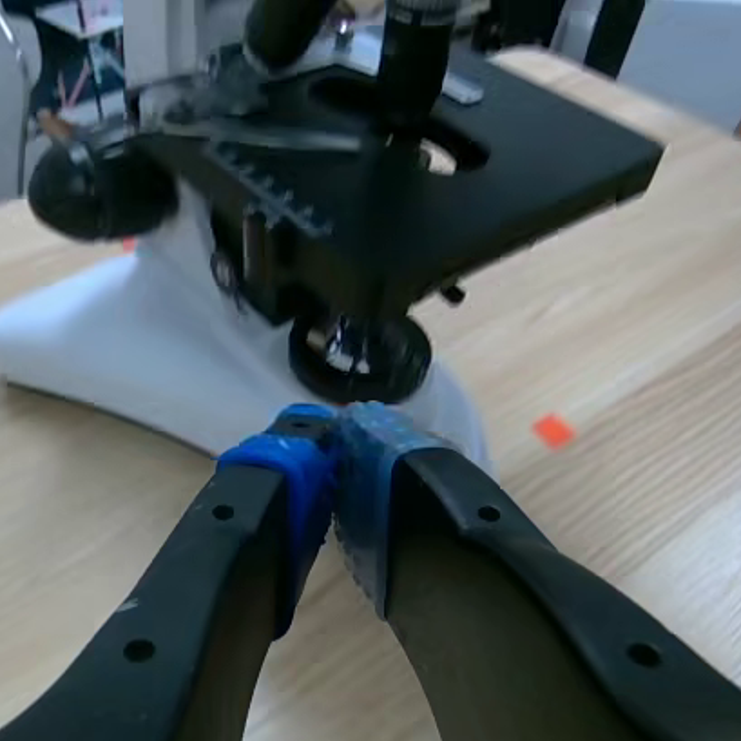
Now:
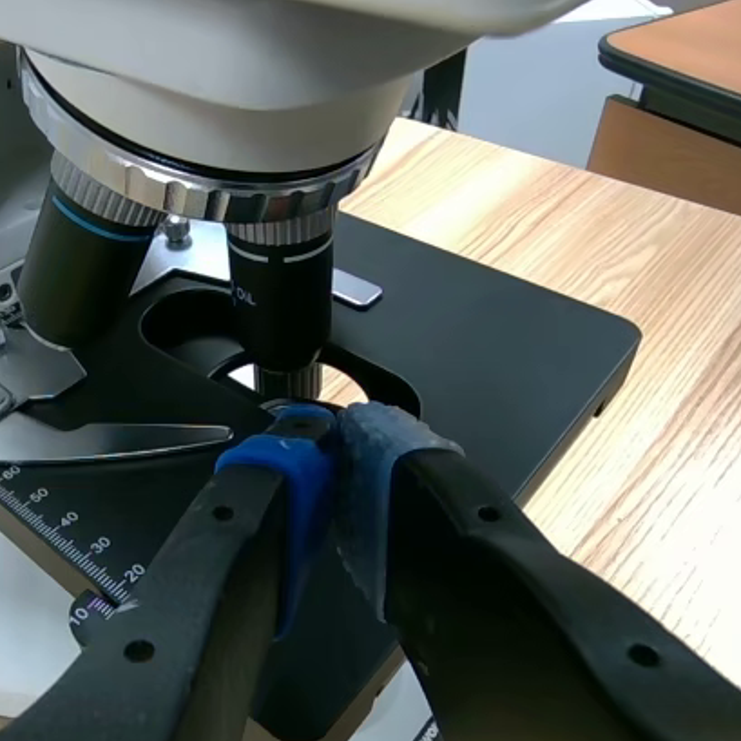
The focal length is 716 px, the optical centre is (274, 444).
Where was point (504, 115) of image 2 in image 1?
[662, 90]
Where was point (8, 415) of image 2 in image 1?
[216, 116]
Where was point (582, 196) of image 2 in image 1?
[701, 150]
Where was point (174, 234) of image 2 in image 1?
[341, 39]
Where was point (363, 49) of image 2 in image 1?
out of view
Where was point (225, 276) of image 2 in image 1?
[373, 69]
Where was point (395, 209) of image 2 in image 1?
hidden
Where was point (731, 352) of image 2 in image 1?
out of view
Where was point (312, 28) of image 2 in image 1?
out of view
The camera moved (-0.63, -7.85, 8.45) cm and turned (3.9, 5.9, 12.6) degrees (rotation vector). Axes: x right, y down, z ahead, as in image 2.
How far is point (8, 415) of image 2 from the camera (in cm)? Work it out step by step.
Match in image 1: (216, 116)
Lens distortion: small
Without the rotation = (216, 116) rotated by (-3.9, -5.9, -12.6) degrees = (79, 196)
Disparity in y = 196 - 415 = -219 px
Pixels from centre = 196 - 444 = -248 px
Depth = (focal length * move down - pixels from centre * move ahead) / disparity = (716 * (-7.85) - (-248) * 8.45) / (-219) = (-5620.6 - (-2095.6)) / (-219) = -3525 / (-219) = 16.1 cm
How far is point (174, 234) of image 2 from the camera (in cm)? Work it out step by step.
Match in image 1: (341, 39)
Lens distortion: small
Without the rotation = (341, 39) rotated by (-3.9, -5.9, -12.6) degrees = (185, 103)
Disparity in y = 103 - 234 = -131 px
Pixels from centre = 103 - 444 = -341 px
Depth = (focal length * move down - pixels from centre * move ahead) / disparity = (716 * (-7.85) - (-341) * 8.45) / (-131) = (-5620.6 - (-2881.45)) / (-131) = -2739.15 / (-131) = 20.9 cm
